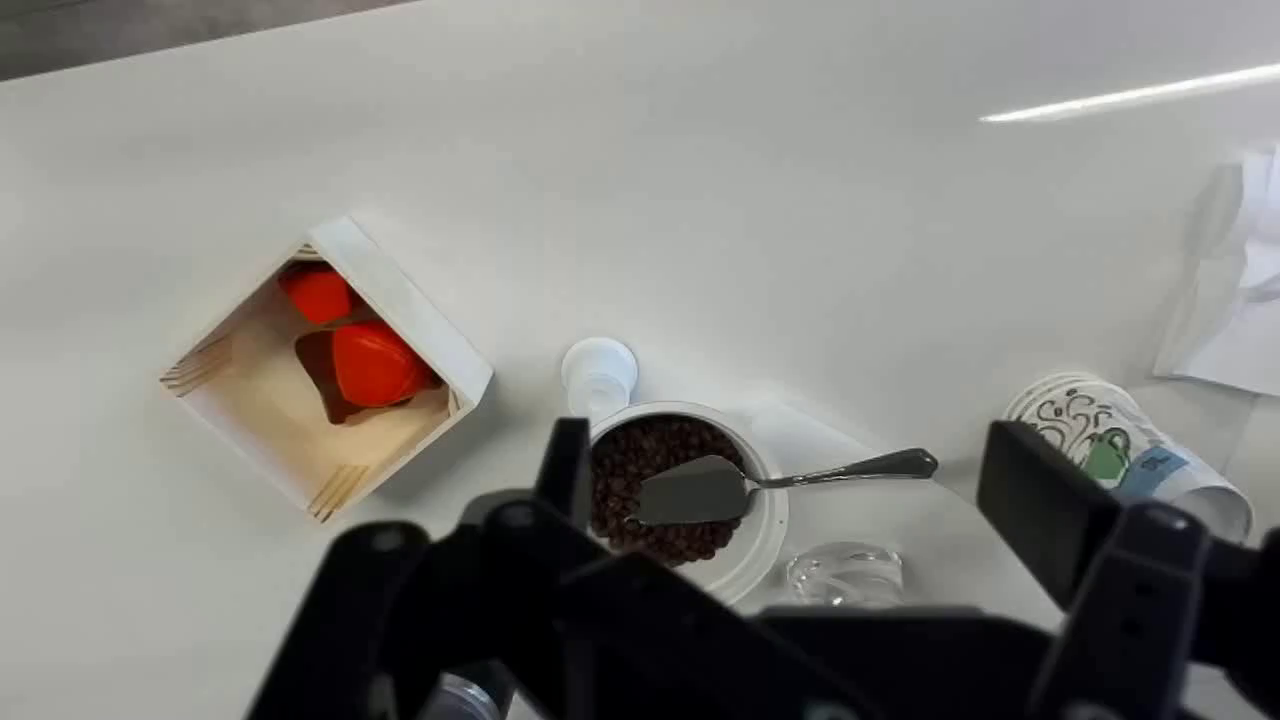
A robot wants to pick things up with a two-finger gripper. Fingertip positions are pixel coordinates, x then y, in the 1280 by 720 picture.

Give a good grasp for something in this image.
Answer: [[262, 249], [342, 339]]

